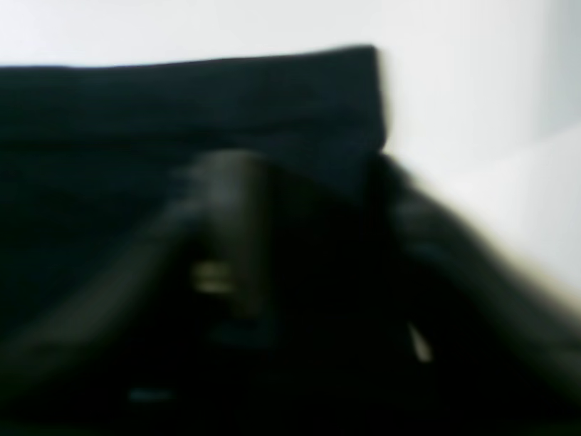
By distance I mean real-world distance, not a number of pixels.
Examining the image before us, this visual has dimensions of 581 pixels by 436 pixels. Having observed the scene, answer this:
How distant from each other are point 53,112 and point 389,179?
3.46 inches

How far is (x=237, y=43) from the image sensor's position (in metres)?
0.110

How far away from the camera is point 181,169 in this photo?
104 millimetres

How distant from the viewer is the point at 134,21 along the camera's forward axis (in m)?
0.111

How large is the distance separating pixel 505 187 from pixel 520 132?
0.016 meters

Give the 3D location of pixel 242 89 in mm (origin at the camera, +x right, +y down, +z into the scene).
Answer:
(-12, -32, 99)

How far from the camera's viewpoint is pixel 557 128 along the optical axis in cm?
10.9

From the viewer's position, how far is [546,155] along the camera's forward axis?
0.110 m

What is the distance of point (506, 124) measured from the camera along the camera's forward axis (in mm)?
110

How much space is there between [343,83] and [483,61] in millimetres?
43

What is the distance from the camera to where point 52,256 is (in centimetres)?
10.9

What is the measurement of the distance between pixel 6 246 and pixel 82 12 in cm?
6.8

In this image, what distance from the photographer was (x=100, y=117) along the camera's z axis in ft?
0.339

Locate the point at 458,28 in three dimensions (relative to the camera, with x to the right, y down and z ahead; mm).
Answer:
(48, -54, 108)

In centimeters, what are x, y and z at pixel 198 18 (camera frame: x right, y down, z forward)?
(-2.6, -5.6, 11.0)

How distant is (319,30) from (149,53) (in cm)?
4.8

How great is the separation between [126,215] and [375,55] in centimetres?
8.2

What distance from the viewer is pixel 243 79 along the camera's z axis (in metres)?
0.099
